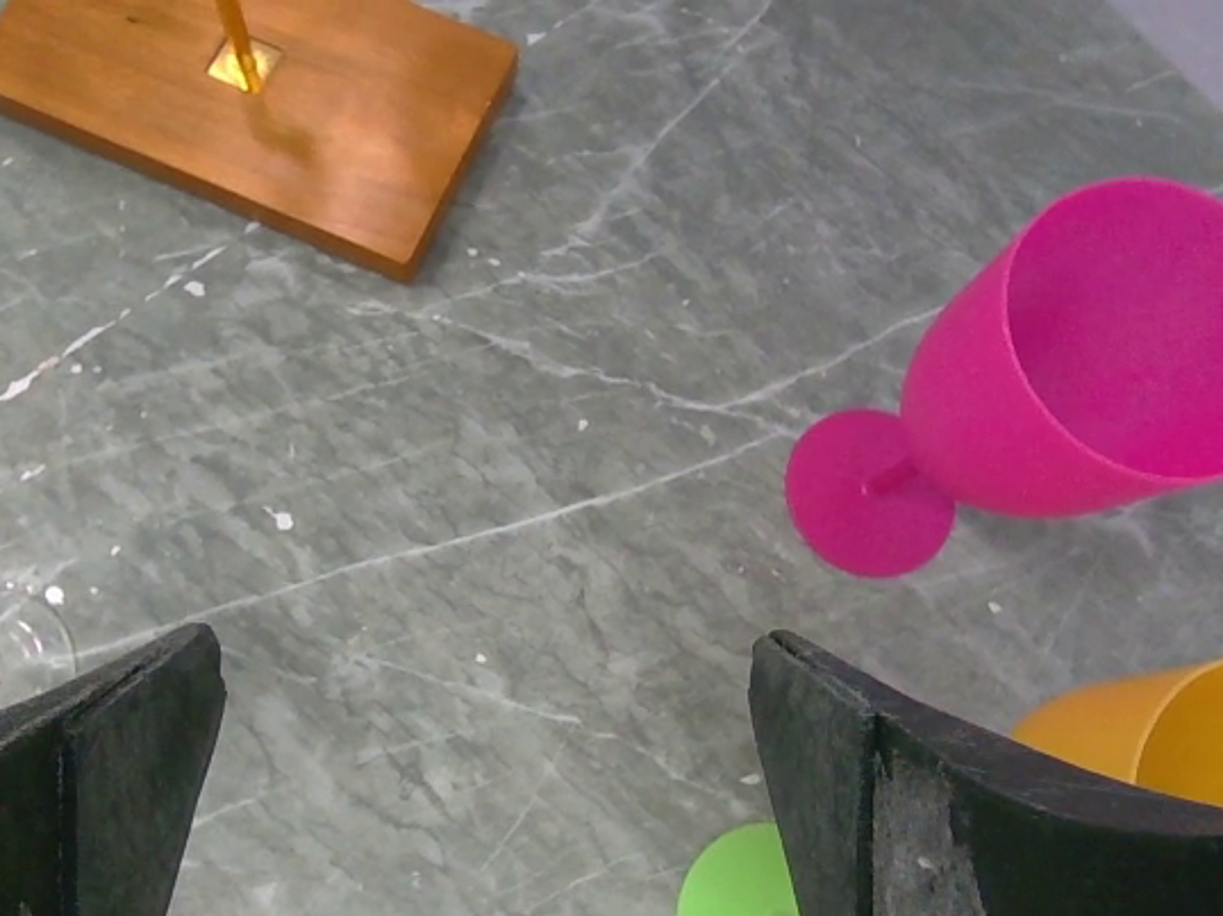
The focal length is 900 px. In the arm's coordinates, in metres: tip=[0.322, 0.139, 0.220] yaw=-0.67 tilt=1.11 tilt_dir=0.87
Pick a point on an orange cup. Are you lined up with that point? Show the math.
Orange cup: at (1126, 744)
Where the gripper would land, going straight down: (483, 700)
Offset right in the picture ≈ 0.146 m
Offset up in the picture ≈ -0.017 m
Picture right, in the arm's axes = (cos(yaw), sin(yaw)) = (cos(-0.67), sin(-0.67)) = (0.784, -0.621)
Picture up, in the arm's axes = (-sin(yaw), cos(yaw)) = (0.621, 0.784)
Move = offset right × picture right + offset up × picture up = 0.146 × (0.784, -0.621) + (-0.017) × (0.621, 0.784) = (0.104, -0.104) m
Goal = tip + move = (0.322, 0.139) + (0.104, -0.104) = (0.426, 0.035) m
Length of the move = √(0.104² + (-0.104)²) = 0.147 m
Lined up (within 0.02 m)? 0.147 ≥ 0.02, so no
